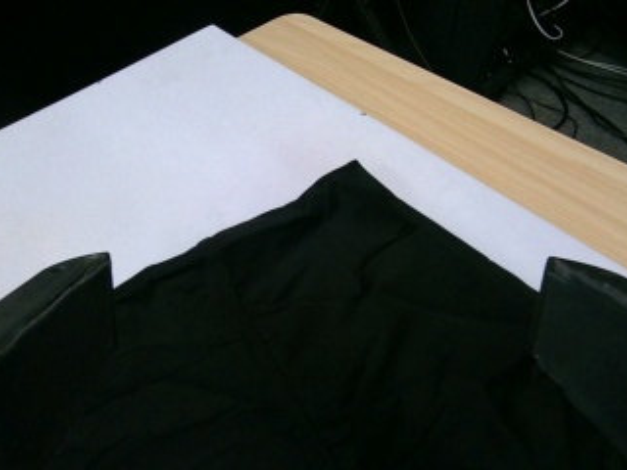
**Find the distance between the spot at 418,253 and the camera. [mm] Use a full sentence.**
The spot at 418,253 sits 230 millimetres from the camera.

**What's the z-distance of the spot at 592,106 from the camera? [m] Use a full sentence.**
The depth of the spot at 592,106 is 1.314 metres.

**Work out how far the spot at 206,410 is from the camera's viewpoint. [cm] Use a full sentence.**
The spot at 206,410 has a depth from the camera of 18.5 centimetres.

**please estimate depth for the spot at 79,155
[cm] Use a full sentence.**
The spot at 79,155 lies at roughly 30.5 centimetres from the camera.

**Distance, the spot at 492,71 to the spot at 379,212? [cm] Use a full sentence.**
A string stretched from the spot at 492,71 to the spot at 379,212 would measure 122.4 centimetres.

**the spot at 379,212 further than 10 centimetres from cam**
yes

